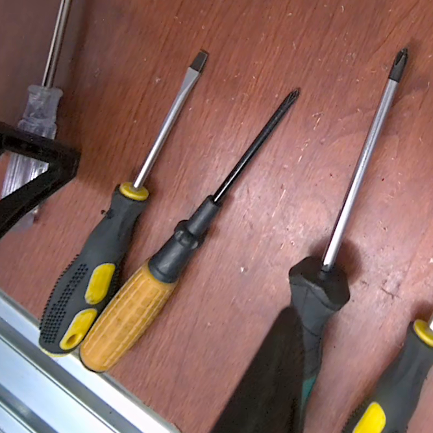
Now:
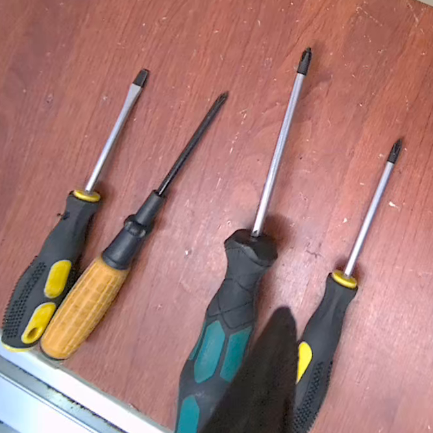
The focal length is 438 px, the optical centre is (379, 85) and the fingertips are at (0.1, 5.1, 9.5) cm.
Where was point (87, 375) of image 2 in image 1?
[129, 385]
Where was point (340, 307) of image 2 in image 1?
[422, 369]
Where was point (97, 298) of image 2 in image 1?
[142, 313]
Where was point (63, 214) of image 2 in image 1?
[107, 212]
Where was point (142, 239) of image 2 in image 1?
[193, 250]
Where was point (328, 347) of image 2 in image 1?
[404, 413]
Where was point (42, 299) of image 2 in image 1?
[83, 305]
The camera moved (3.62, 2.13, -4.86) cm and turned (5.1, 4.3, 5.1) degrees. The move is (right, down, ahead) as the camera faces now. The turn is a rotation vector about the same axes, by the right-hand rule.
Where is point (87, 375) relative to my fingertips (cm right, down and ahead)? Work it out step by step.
Match in image 1: (129, 385)
Lens distortion: small
With the camera's turn undone = (129, 385) rotated by (-5.1, -4.3, -5.1) degrees = (96, 489)
Parallax in y = 489 − 375 = 114 px
Pixels from centre = 489 − 85 = 404 px
Depth = (focal length × move down − pixels from centre × move ahead) / parallax = (438 × 2.13 − 404 × (-4.86)) / 114 = (932.94 − (-1963.44)) / 114 = 2896.38 / 114 = 25.4 cm
Right of the camera ≈ -17.0 cm
Down from the camera ≈ 15.7 cm
Offset = (right, down, depth) − fingertips = (-17.0, 15.7, 25.4) − (0.1, 5.1, 9.5) = (-17.1, 10.6, 15.9) cm
If I closed now, would that point be between the fingertips? no
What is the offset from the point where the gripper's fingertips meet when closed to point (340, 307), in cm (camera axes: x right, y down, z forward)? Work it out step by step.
Match in image 1: (422, 369)
Lens distortion: small
With the camera's turn undone = (422, 369) rotated by (-5.1, -4.3, -5.1) degrees = (419, 422)
Parallax in y = 422 − 307 = 115 px
Pixels from centre = 422 − 85 = 337 px
Depth = (focal length × move down − pixels from centre × move ahead) / parallax = (438 × 2.13 − 337 × (-4.86)) / 115 = (932.94 − (-1637.82)) / 115 = 2570.76 / 115 = 22.4 cm
Right of the camera ≈ -2.0 cm
Down from the camera ≈ 10.5 cm
Offset = (right, down, depth) − fingertips = (-2.0, 10.5, 22.4) − (0.1, 5.1, 9.5) = (-2.1, 5.4, 12.9) cm
If I closed now, would that point be between the fingertips? no
